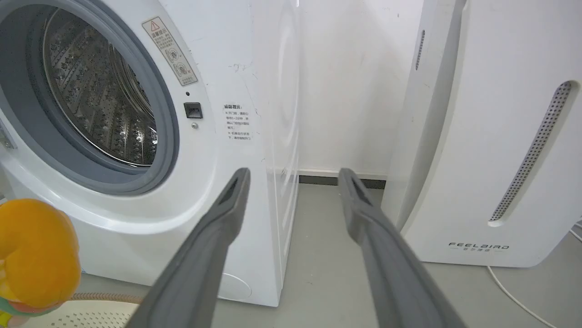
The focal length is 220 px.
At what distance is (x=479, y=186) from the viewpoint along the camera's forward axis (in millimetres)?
451

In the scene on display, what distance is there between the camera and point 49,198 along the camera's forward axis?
43.9 cm

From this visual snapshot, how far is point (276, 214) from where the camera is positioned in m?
0.418

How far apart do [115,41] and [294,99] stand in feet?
1.391

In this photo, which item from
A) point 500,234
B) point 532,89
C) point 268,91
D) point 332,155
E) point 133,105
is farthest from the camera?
point 332,155

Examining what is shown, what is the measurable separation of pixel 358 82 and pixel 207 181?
0.583m

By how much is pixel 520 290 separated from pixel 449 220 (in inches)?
11.66

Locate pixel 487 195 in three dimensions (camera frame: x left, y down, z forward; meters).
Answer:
(-0.416, 0.071, 0.459)

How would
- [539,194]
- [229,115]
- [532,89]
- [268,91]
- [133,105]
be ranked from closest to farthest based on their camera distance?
[229,115] < [268,91] < [532,89] < [539,194] < [133,105]

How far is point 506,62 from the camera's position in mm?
335

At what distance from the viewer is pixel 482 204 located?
47.3 centimetres

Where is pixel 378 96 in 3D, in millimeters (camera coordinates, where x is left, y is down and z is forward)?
(-288, -214, 734)

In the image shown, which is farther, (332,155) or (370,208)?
(332,155)

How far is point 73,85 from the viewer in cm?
49.0

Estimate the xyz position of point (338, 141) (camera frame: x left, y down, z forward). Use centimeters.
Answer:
(-18.1, -7.6, 84.2)

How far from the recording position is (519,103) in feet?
1.176

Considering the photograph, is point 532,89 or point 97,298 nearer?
point 532,89

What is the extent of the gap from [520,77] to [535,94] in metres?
0.041

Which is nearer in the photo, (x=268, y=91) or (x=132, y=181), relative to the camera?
(x=268, y=91)

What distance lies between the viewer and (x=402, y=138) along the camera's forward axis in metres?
0.586

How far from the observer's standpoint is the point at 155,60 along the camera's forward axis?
0.278m

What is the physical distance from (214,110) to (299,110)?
1.763ft

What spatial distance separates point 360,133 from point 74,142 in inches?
31.28
